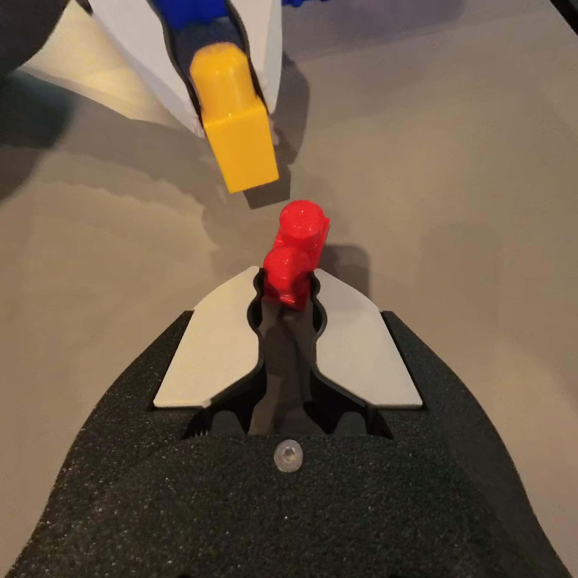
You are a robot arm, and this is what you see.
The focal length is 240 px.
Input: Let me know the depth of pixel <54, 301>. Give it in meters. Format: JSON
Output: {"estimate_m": 0.167}
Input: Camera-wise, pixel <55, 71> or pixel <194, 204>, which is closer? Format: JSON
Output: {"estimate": "pixel <194, 204>"}
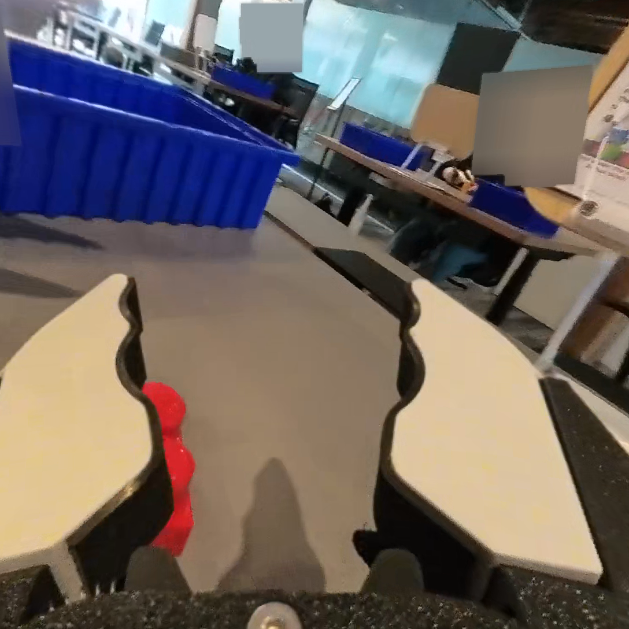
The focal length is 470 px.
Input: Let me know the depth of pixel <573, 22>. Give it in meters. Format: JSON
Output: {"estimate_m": 3.859}
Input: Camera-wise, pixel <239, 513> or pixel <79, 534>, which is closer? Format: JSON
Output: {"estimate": "pixel <79, 534>"}
